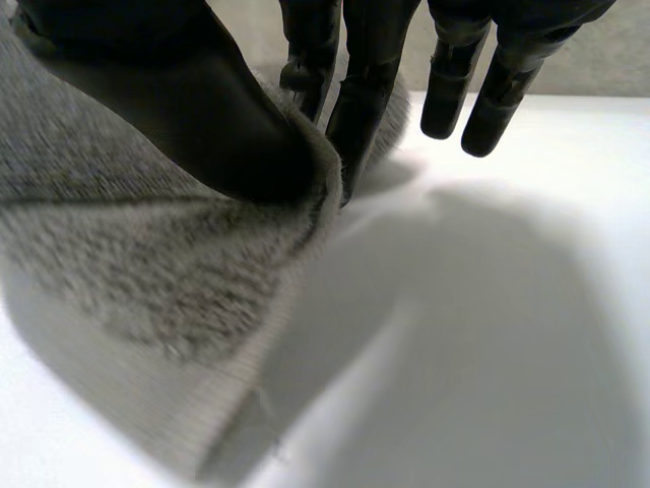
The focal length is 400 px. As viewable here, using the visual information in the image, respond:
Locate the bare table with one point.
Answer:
(488,337)

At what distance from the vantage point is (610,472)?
0.185 metres

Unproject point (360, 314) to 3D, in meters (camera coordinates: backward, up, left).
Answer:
(-0.273, -0.050, -0.026)

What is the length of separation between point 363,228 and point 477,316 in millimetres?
122

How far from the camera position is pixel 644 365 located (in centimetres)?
22.3

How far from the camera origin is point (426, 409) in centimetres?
21.8

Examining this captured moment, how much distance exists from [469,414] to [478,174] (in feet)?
0.819

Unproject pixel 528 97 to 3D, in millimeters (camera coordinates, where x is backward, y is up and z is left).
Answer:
(-521, 188, -272)

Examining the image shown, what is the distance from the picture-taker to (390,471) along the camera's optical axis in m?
0.195

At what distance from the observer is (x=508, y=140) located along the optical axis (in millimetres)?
435

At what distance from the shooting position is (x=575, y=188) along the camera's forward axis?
357 millimetres

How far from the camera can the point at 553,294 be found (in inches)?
10.61

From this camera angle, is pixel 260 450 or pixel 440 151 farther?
pixel 440 151

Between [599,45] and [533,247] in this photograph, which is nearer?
[533,247]

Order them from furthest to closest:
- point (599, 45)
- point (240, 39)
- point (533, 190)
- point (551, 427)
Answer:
point (240, 39)
point (599, 45)
point (533, 190)
point (551, 427)

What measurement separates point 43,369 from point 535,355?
12.37 inches

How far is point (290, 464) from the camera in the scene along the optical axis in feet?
0.665

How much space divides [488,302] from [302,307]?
5.01 inches
